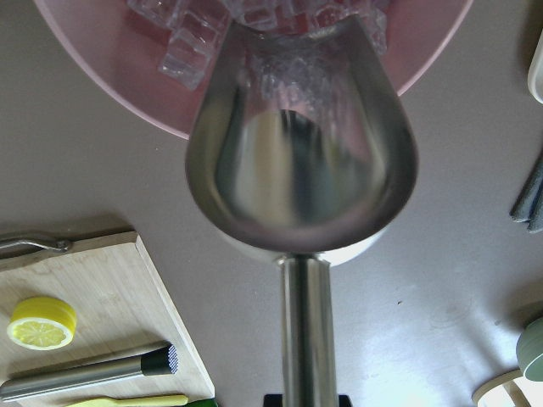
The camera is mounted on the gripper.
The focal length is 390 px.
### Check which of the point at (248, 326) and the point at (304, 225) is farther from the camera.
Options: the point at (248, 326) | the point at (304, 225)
the point at (248, 326)

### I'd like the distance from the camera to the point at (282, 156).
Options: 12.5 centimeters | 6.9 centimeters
12.5 centimeters

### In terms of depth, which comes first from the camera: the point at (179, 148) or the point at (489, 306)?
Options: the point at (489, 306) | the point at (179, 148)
the point at (179, 148)

